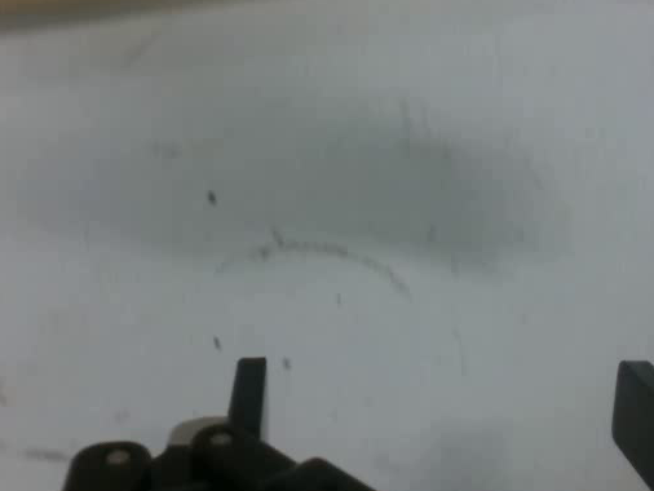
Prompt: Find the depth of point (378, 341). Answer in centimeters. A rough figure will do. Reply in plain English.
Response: Point (378, 341) appears at a camera distance of 26 cm.

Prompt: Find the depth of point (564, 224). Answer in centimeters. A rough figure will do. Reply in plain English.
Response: The z-distance from the camera to point (564, 224) is 25 cm.

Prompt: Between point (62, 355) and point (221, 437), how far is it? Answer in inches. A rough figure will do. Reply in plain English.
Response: Measured in 3D, the distance from point (221, 437) to point (62, 355) is 6 in.

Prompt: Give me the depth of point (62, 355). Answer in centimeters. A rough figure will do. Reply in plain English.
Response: In camera coordinates, point (62, 355) has a depth of 26 cm.

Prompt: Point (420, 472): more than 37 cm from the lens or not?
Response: no

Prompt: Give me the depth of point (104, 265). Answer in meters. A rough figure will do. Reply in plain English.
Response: Along the camera's viewing axis, point (104, 265) is 0.26 m out.

